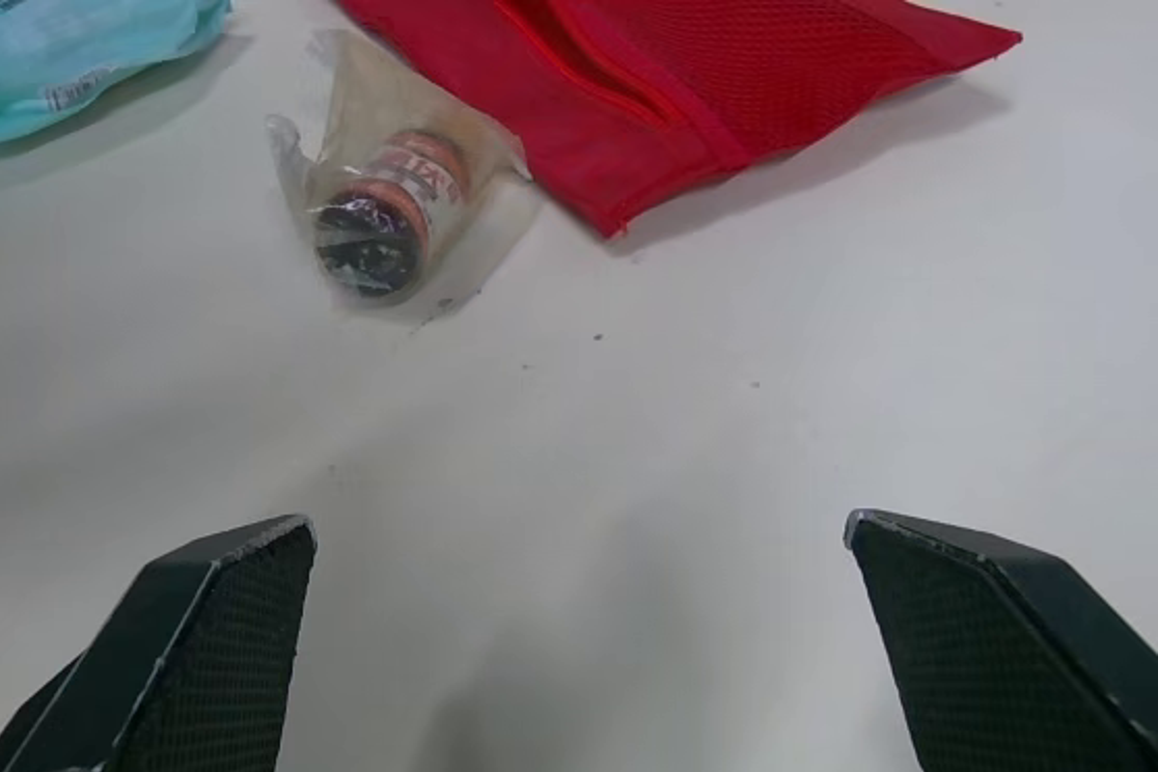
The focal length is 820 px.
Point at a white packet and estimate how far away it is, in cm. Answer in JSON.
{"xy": [418, 196], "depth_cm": 17.8}
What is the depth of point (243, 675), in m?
0.076
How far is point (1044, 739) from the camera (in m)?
0.066
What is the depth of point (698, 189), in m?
0.224
